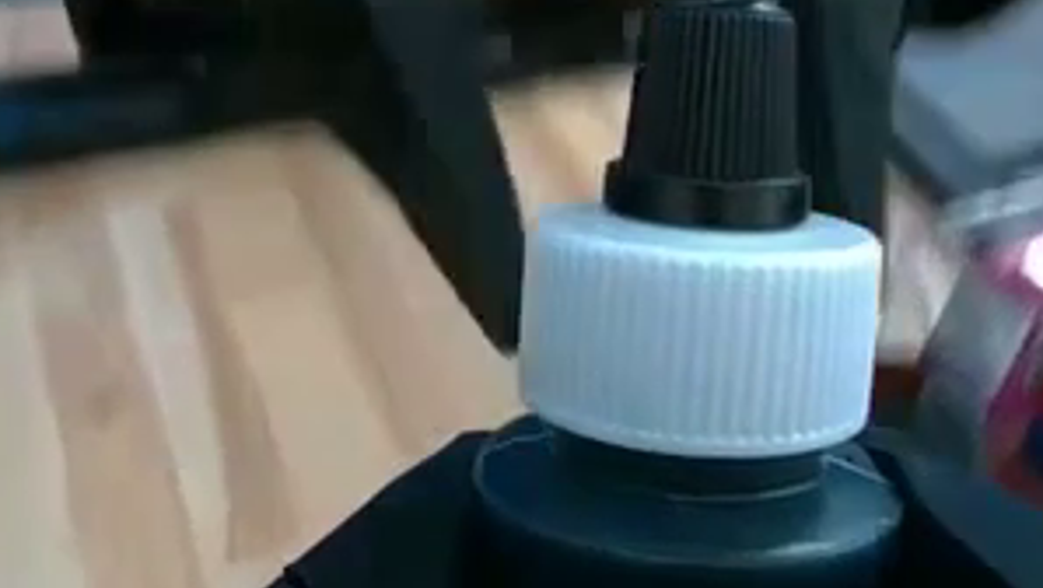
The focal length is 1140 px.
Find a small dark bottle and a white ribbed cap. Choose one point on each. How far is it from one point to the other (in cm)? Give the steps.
Small dark bottle: at (691, 509), depth: about 8.4 cm
White ribbed cap: at (701, 330), depth: about 8.1 cm
Gap across the image: about 1.3 cm
Depth gap = 8.4 - 8.1 = 0.3 cm
Distance = sqrt(gap across the image^2 + depth gap^2) = sqrt(1.3^2 + 0.3^2) = 1.3 cm
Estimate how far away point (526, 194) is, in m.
0.653
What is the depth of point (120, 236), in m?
0.595
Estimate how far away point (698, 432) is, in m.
0.082
